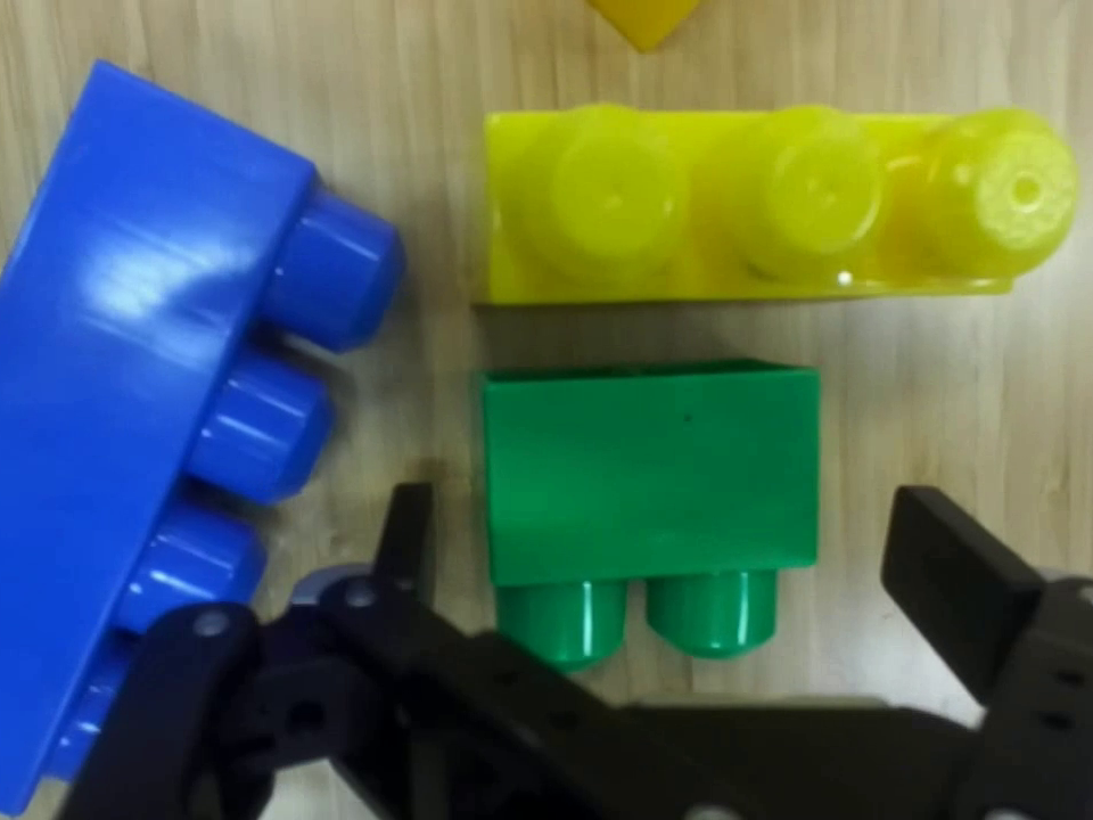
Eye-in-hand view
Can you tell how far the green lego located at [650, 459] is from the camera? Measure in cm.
14.7 cm
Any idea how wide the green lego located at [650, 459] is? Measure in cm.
6.0 cm
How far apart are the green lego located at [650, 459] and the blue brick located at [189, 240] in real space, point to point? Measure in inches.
3.4 in
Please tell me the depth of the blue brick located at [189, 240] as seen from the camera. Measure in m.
0.138 m
